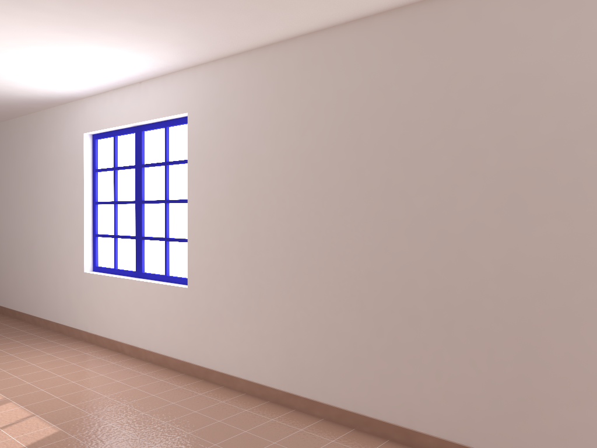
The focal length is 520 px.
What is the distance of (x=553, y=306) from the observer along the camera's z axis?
8.03 feet

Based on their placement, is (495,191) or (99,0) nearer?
(495,191)

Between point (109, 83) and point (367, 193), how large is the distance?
2.86 metres

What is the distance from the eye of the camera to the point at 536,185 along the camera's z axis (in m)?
2.49

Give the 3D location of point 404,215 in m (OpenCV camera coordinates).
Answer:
(0.61, -0.05, 2.95)

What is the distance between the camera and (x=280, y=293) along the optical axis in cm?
358

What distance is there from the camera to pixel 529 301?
8.26ft

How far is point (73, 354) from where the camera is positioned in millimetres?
4812

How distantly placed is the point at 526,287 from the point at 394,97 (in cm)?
126

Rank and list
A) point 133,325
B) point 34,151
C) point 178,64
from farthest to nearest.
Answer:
point 34,151
point 133,325
point 178,64

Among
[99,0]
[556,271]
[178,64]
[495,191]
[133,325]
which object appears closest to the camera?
[556,271]

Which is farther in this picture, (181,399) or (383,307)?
(181,399)

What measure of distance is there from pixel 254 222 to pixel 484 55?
188 centimetres

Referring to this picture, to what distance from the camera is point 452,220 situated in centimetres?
277

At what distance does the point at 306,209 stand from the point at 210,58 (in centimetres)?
146

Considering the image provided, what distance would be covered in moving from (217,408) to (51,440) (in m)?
1.02

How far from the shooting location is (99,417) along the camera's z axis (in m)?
3.34

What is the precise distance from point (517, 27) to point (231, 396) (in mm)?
2952

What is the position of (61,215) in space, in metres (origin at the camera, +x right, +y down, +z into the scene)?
(-2.60, -0.09, 5.66)

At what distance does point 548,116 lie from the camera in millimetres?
2451

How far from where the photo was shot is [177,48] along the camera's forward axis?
3699 millimetres

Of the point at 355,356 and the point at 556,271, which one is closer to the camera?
the point at 556,271

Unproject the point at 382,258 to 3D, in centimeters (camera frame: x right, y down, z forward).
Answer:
(50, 20, 305)
